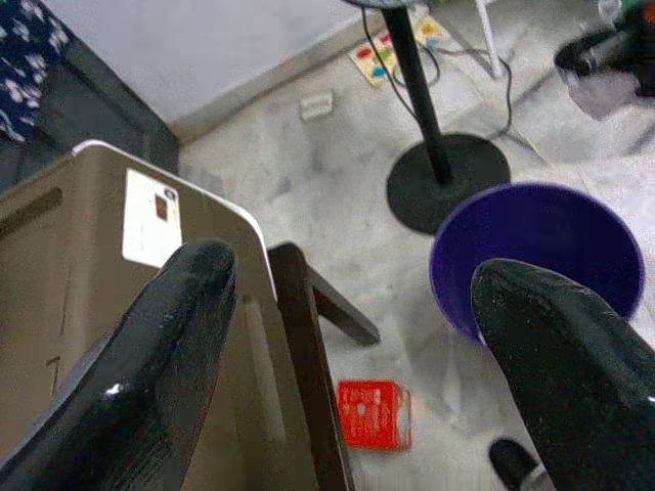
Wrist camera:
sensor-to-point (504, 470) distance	27.8 in
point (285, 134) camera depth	50.2 in
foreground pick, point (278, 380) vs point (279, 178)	point (278, 380)
